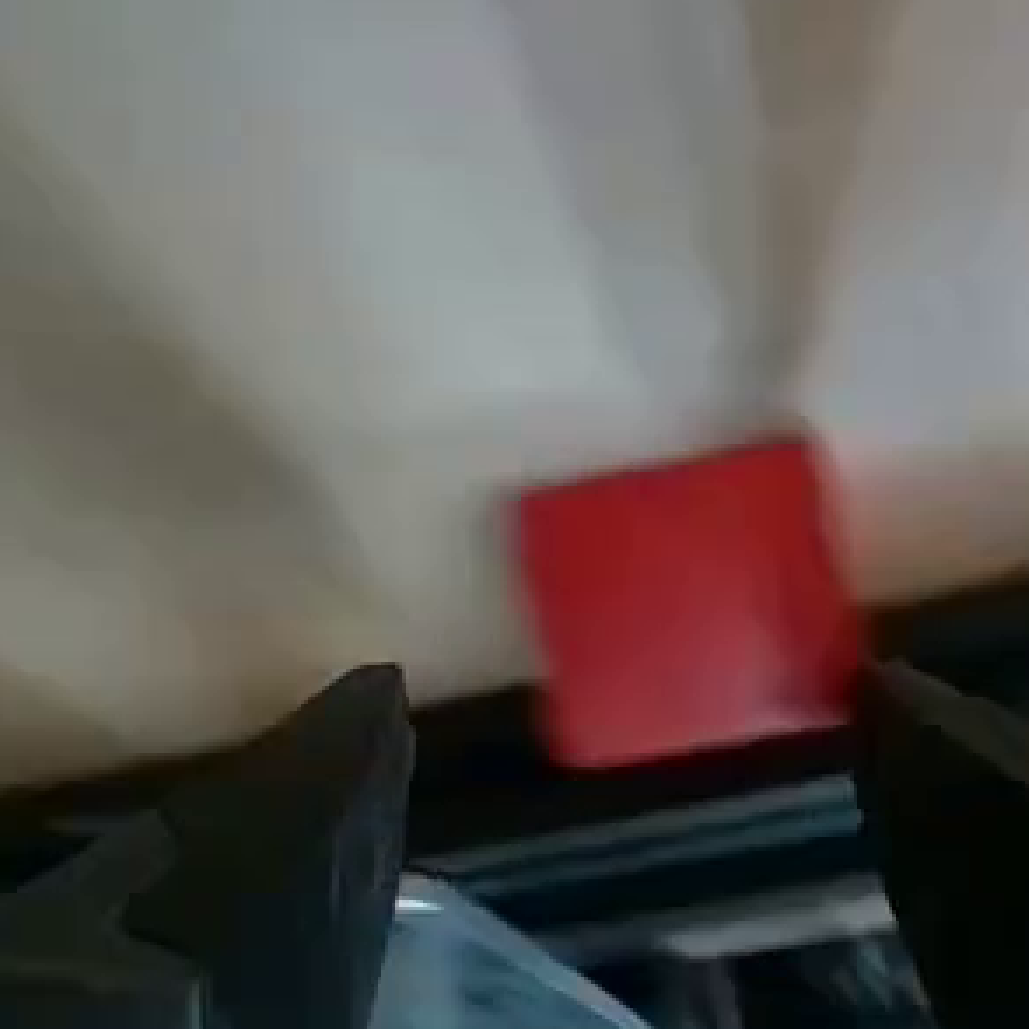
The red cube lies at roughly 0.112 m from the camera.
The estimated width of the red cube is 0.031 m.
